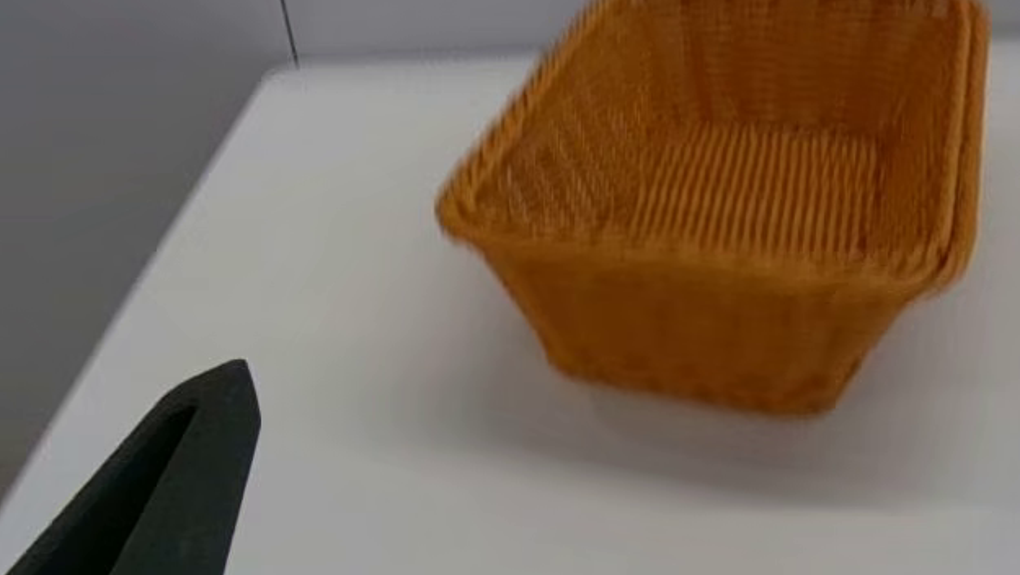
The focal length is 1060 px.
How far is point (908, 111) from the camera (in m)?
0.545
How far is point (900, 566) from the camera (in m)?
0.369
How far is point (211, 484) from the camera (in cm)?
10.4
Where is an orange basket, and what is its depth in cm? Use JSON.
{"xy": [731, 183], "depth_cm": 56.5}
